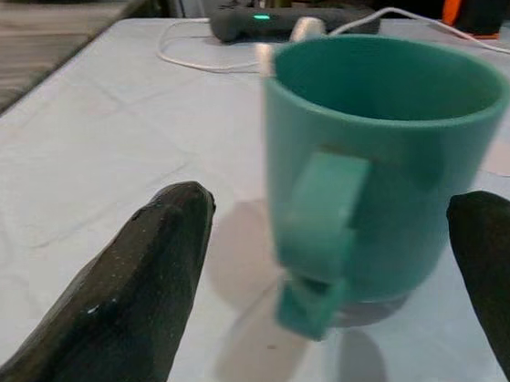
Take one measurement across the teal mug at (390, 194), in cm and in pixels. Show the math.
Real span ≈ 10.3 cm
Opposite edges: (388, 37), (392, 299)
Span in pixels = √((392 - 388)² + (299 - 37)²) = 262 px
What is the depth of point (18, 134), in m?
0.268
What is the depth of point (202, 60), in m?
0.394
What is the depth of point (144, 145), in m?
0.258
